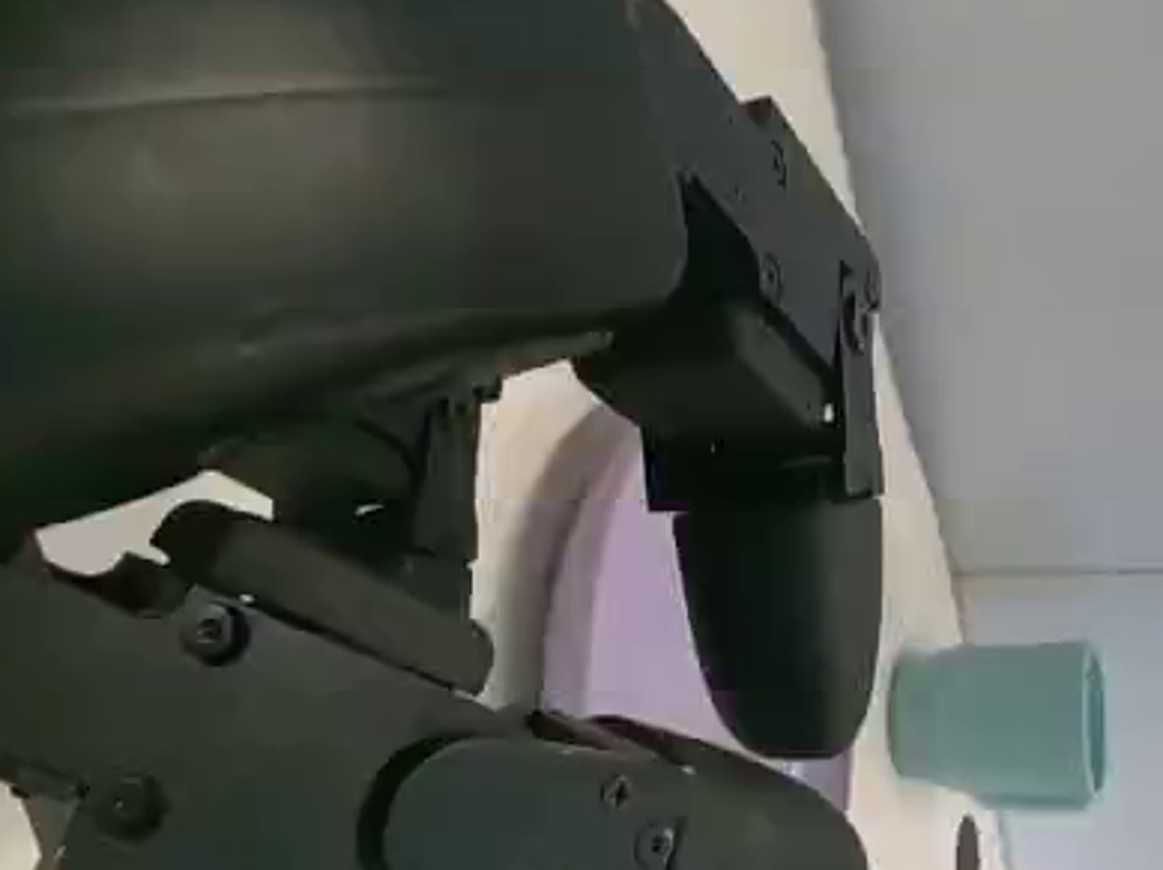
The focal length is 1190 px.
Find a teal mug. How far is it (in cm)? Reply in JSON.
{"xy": [991, 722], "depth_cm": 56.3}
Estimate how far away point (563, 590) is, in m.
0.305
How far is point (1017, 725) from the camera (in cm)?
55.6
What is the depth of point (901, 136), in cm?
57.1
